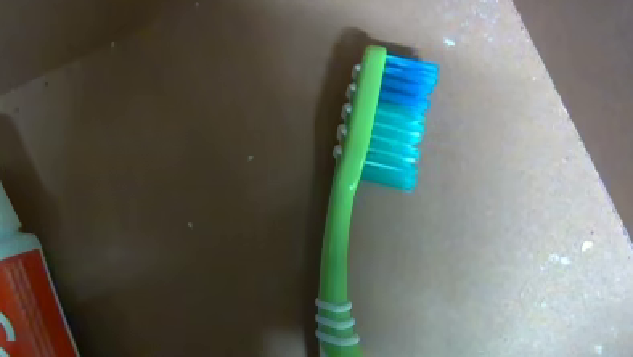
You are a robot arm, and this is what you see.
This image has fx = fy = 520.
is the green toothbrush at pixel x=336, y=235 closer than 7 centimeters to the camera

nope

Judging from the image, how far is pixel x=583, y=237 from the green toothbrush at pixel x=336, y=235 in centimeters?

about 6.2 centimeters

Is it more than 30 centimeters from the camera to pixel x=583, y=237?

nope

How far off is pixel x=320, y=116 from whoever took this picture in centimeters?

about 12.5 centimeters

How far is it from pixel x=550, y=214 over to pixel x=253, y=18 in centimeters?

about 8.6 centimeters

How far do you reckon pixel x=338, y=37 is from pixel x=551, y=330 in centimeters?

about 8.7 centimeters

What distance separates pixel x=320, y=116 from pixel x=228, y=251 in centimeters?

about 3.8 centimeters

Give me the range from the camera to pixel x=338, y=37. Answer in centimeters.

about 12.6 centimeters

